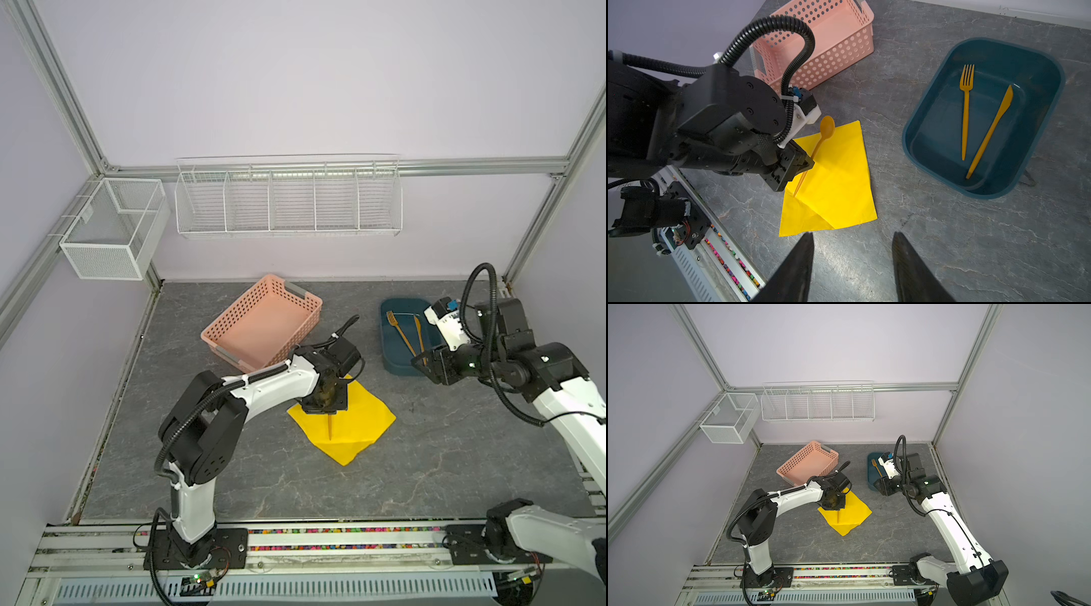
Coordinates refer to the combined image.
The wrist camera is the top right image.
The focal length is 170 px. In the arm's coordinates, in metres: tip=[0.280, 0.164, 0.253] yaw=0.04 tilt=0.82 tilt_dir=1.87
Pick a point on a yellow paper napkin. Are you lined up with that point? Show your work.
Yellow paper napkin: at (837, 183)
Where the gripper would land if lowered vertically: (885, 215)
Error right in the picture ≈ -0.094 m
Error up in the picture ≈ 0.060 m
Picture right, in the arm's axes = (cos(yaw), sin(yaw)) = (cos(0.04), sin(0.04)) = (0.999, 0.040)
Picture up, in the arm's axes = (-sin(yaw), cos(yaw)) = (-0.040, 0.999)
Move = error right * picture right + error up * picture up = -0.094 * (0.999, 0.040) + 0.060 * (-0.040, 0.999) = (-0.096, 0.056) m
Goal = tip + move = (0.280, 0.164) + (-0.096, 0.056) = (0.184, 0.220) m
Distance to move = sqrt((-0.096)^2 + 0.056^2) = 0.111 m
Lined up (within 0.02 m)? 0.111 >= 0.02, so no
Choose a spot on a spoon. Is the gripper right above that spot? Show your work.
Spoon: at (827, 127)
Where the gripper would land if lowered vertically: (885, 215)
Error right in the picture ≈ -0.116 m
Error up in the picture ≈ 0.175 m
Picture right, in the arm's axes = (cos(yaw), sin(yaw)) = (cos(0.04), sin(0.04)) = (0.999, 0.040)
Picture up, in the arm's axes = (-sin(yaw), cos(yaw)) = (-0.040, 0.999)
Move = error right * picture right + error up * picture up = -0.116 * (0.999, 0.040) + 0.175 * (-0.040, 0.999) = (-0.123, 0.170) m
Goal = tip + move = (0.280, 0.164) + (-0.123, 0.170) = (0.157, 0.334) m
Distance to move = sqrt((-0.123)^2 + 0.170^2) = 0.210 m
Lined up (within 0.02 m)? 0.210 >= 0.02, so no
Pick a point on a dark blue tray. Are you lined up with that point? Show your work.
Dark blue tray: at (905, 136)
Where the gripper would land if lowered vertically: (885, 215)
Error right in the picture ≈ 0.048 m
Error up in the picture ≈ 0.122 m
Picture right, in the arm's axes = (cos(yaw), sin(yaw)) = (cos(0.04), sin(0.04)) = (0.999, 0.040)
Picture up, in the arm's axes = (-sin(yaw), cos(yaw)) = (-0.040, 0.999)
Move = error right * picture right + error up * picture up = 0.048 * (0.999, 0.040) + 0.122 * (-0.040, 0.999) = (0.043, 0.124) m
Goal = tip + move = (0.280, 0.164) + (0.043, 0.124) = (0.323, 0.288) m
Distance to move = sqrt(0.043^2 + 0.124^2) = 0.131 m
Lined up (within 0.02 m)? 0.131 >= 0.02, so no
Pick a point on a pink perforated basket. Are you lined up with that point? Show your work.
Pink perforated basket: at (843, 52)
Where the gripper would land if lowered vertically: (885, 215)
Error right in the picture ≈ -0.067 m
Error up in the picture ≈ 0.331 m
Picture right, in the arm's axes = (cos(yaw), sin(yaw)) = (cos(0.04), sin(0.04)) = (0.999, 0.040)
Picture up, in the arm's axes = (-sin(yaw), cos(yaw)) = (-0.040, 0.999)
Move = error right * picture right + error up * picture up = -0.067 * (0.999, 0.040) + 0.331 * (-0.040, 0.999) = (-0.080, 0.328) m
Goal = tip + move = (0.280, 0.164) + (-0.080, 0.328) = (0.200, 0.492) m
Distance to move = sqrt((-0.080)^2 + 0.328^2) = 0.338 m
Lined up (within 0.02 m)? 0.338 >= 0.02, so no
